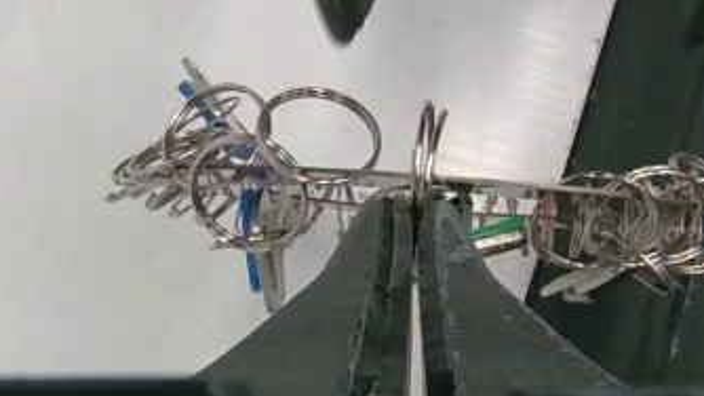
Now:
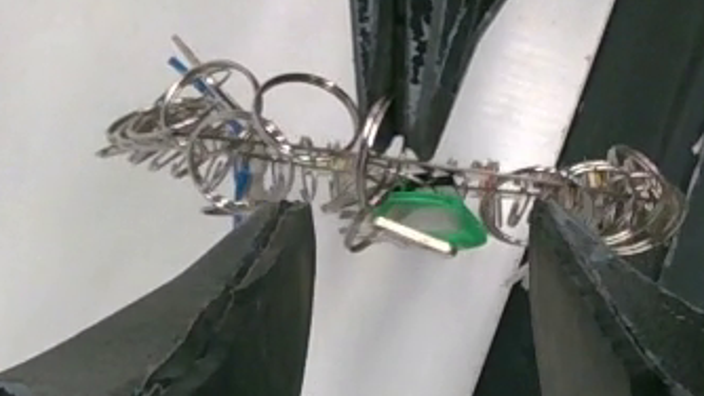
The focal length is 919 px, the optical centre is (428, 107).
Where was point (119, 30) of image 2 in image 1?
[77, 37]
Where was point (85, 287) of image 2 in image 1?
[52, 323]
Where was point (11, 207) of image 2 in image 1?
out of view
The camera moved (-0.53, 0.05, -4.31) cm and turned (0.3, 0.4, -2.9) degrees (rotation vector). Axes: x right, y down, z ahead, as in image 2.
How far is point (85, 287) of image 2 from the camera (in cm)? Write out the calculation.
Same point in image 1: (52, 323)
Lens distortion: small
With the camera's turn undone = (52, 323) rotated by (-0.3, -0.4, 2.9) degrees = (33, 309)
Disparity in x = 33 − 85 = -52 px
Pixels from centre = 33 − 428 = -395 px
Depth = (focal length × move right − pixels from centre × move ahead) ÷ disparity = (919 × (-0.53) − (-395) × (-4.31)) ÷ (-52) = (-487.07 − 1702.45) ÷ (-52) = -2189.52 ÷ (-52) = 42.1 cm
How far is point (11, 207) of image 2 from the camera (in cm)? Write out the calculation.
Same point in image 1: out of view, so can't triangulate
Depth by eye ≈ 42.2 cm
